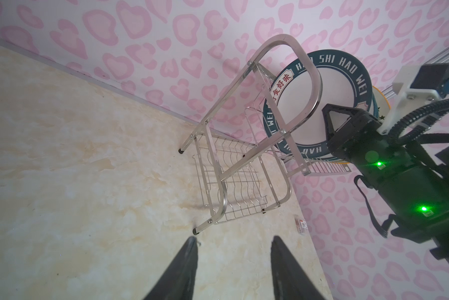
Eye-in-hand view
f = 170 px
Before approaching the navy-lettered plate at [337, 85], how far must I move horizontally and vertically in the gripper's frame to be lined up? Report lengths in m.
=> Aligning the claw with the navy-lettered plate at [337, 85] in the gripper's own frame takes 0.198 m right and 0.048 m up.
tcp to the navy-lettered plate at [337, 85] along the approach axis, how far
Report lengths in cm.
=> The remaining forward travel before the fingers are even with the navy-lettered plate at [337, 85] is 26.3 cm.
